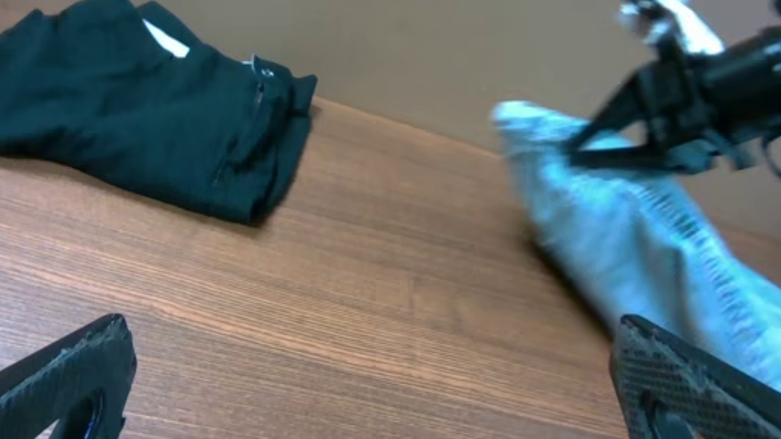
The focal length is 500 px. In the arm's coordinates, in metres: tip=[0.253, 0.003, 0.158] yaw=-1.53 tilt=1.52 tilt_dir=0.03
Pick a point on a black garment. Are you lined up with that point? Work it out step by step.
Black garment: pixel (116, 103)
Spot straight below the gripper: below the picture
Gap right in the picture ≈ -0.187 m
Gap up in the picture ≈ 0.329 m
Picture right, in the arm's axes = (cos(yaw), sin(yaw)) = (cos(-1.53), sin(-1.53)) = (0.041, -0.999)
Picture up, in the arm's axes = (-sin(yaw), cos(yaw)) = (0.999, 0.041)
Move = gap right · picture right + gap up · picture up = -0.187 · (0.041, -0.999) + 0.329 · (0.999, 0.041) = (0.321, 0.200) m
Target = tip + move = (0.253, 0.003) + (0.321, 0.200) = (0.574, 0.203) m
Distance to move = √(0.321² + 0.200²) = 0.378 m
Lined up (within 0.02 m)? 0.378 ≥ 0.02, so no
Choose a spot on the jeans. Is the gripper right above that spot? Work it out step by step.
Jeans: pixel (651, 256)
Spot straight below the gripper: below the picture
Gap right in the picture ≈ 0.226 m
Gap up in the picture ≈ 0.203 m
Picture right, in the arm's axes = (cos(yaw), sin(yaw)) = (cos(-1.53), sin(-1.53)) = (0.041, -0.999)
Picture up, in the arm's axes = (-sin(yaw), cos(yaw)) = (0.999, 0.041)
Move = gap right · picture right + gap up · picture up = 0.226 · (0.041, -0.999) + 0.203 · (0.999, 0.041) = (0.212, -0.217) m
Target = tip + move = (0.253, 0.003) + (0.212, -0.217) = (0.465, -0.214) m
Distance to move = √(0.212² + (-0.217)²) = 0.303 m
Lined up (within 0.02 m)? 0.303 ≥ 0.02, so no
